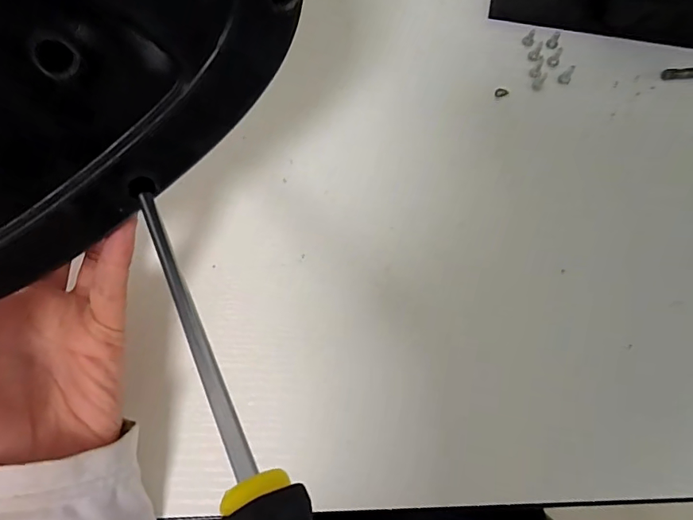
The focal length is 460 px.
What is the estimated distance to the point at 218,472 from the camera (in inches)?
8.97

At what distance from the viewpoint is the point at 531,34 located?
302 millimetres

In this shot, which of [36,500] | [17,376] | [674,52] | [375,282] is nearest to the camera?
[36,500]

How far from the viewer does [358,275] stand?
259 mm

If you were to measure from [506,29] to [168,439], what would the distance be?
12.79 inches

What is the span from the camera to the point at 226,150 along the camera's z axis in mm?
274

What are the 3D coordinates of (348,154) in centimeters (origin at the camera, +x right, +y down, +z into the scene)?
(0.1, -6.5, 28.2)

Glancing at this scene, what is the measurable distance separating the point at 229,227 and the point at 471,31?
0.21 metres

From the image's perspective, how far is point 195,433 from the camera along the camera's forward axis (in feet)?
0.76

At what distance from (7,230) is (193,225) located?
0.11 m

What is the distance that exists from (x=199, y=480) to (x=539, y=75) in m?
0.31

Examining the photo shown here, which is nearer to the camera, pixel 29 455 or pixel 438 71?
pixel 29 455

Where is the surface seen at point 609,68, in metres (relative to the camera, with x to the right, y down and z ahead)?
(0.169, -0.123, 0.301)

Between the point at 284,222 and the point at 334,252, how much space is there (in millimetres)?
35

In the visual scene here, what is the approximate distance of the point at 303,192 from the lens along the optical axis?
273 millimetres

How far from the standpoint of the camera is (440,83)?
299mm

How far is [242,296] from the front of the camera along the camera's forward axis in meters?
0.26

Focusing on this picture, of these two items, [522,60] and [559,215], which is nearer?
[559,215]

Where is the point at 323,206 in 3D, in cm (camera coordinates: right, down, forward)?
(-1.4, -3.2, 27.1)

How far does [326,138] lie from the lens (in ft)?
0.93

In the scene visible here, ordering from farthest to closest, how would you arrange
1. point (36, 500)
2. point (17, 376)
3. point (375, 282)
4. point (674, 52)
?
1. point (674, 52)
2. point (375, 282)
3. point (17, 376)
4. point (36, 500)

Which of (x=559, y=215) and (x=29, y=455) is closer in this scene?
(x=29, y=455)

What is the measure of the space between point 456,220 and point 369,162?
2.50 inches
